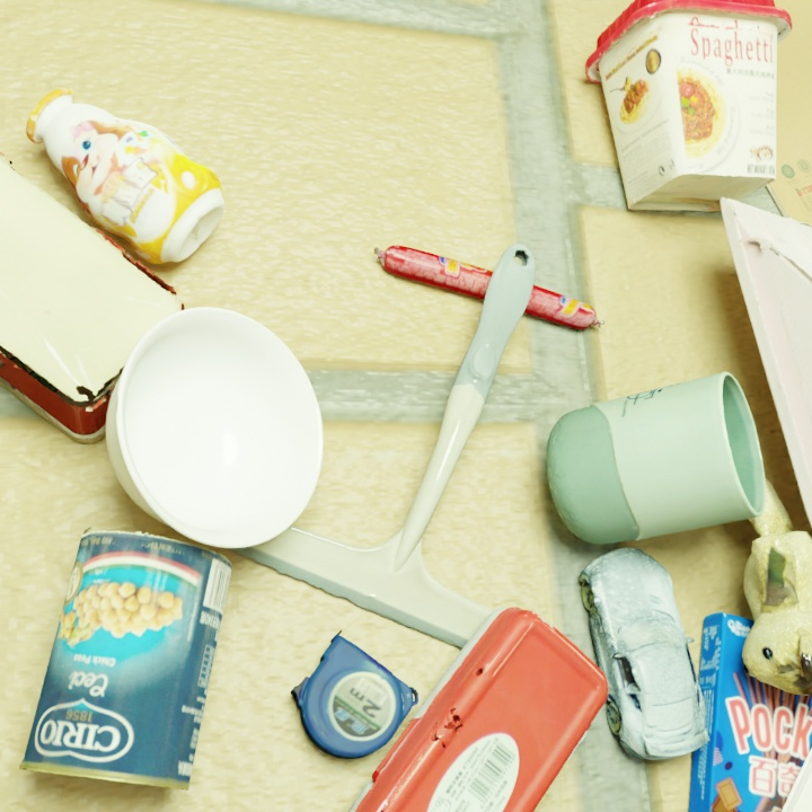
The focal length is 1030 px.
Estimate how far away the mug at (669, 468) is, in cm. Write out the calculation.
Endpoints: (548, 487), (758, 440)
Actual size ≈ 12.5 cm
Size in pixels = √((758 − 548)² + (487 − 440)²) = 215 px
Distance from the camera = focal length × actual size ÷ size in pixels = 1030 × 12.5 ÷ 215 = 59.9 cm
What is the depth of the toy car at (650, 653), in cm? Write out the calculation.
Endpoints: (620, 548), (665, 759)
Actual size ≈ 12.5 cm
Size in pixels = √((665 − 620)² + (759 − 548)²) = 216 px
Distance from the camera = focal length × actual size ÷ size in pixels = 1030 × 12.5 ÷ 216 = 59.6 cm
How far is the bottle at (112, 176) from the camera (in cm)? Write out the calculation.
Endpoints: (37, 106), (207, 239)
Actual size ≈ 12.1 cm
Size in pixels = √((207 − 37)² + (239 − 106)²) = 216 px
Distance from the camera = focal length × actual size ÷ size in pixels = 1030 × 12.1 ÷ 216 = 57.7 cm
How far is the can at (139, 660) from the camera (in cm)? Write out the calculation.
Endpoints: (151, 534), (103, 779)
Actual size ≈ 11.9 cm
Size in pixels = √((151 − 103)² + (779 − 534)²) = 250 px
Distance from the camera = focal length × actual size ÷ size in pixels = 1030 × 11.9 ÷ 250 = 49.0 cm
